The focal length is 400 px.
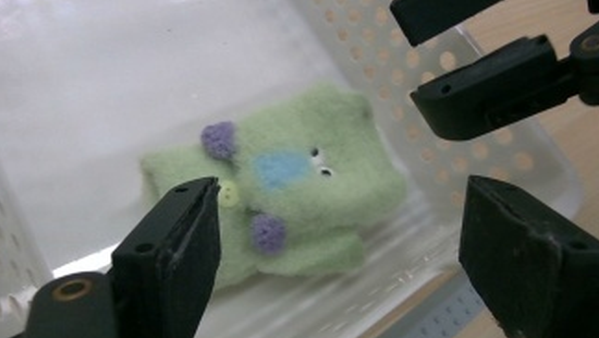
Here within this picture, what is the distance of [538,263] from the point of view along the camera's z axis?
0.218ft

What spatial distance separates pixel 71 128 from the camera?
7.85 inches

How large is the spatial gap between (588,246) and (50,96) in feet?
0.741

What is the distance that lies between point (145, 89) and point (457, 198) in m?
0.182

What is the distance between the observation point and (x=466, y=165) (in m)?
0.209

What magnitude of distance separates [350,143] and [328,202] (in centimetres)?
3.4

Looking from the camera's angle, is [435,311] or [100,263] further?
[100,263]

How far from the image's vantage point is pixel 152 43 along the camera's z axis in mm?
233

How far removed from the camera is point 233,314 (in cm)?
18.5

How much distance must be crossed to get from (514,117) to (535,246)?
0.203ft

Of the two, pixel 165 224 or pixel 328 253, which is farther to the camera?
pixel 328 253

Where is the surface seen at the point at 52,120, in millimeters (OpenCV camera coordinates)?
(-120, -23, 198)

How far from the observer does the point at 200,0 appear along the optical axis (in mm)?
256

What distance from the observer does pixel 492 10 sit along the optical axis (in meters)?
0.348

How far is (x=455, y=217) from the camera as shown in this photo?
229 mm

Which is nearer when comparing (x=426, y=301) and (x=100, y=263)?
(x=426, y=301)

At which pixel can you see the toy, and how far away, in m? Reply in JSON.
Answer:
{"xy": [289, 193], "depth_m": 0.164}

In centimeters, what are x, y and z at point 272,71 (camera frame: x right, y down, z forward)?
(-1.6, -6.1, 25.0)
